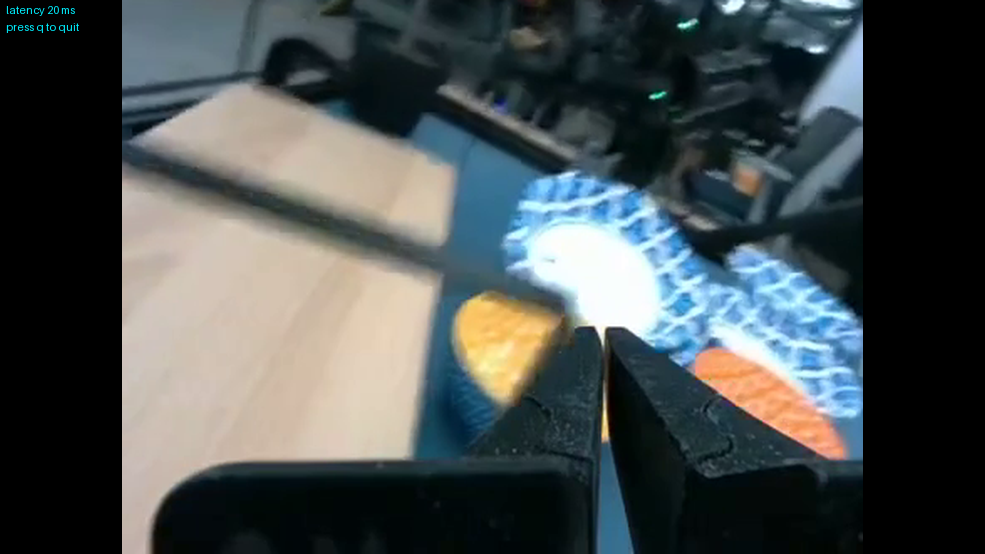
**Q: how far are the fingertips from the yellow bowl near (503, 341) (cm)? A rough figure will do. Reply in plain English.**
The Euclidean distance from the gripper fingertips to the yellow bowl near (503, 341) is 25cm.

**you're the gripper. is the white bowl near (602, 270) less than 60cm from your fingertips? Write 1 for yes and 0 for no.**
1

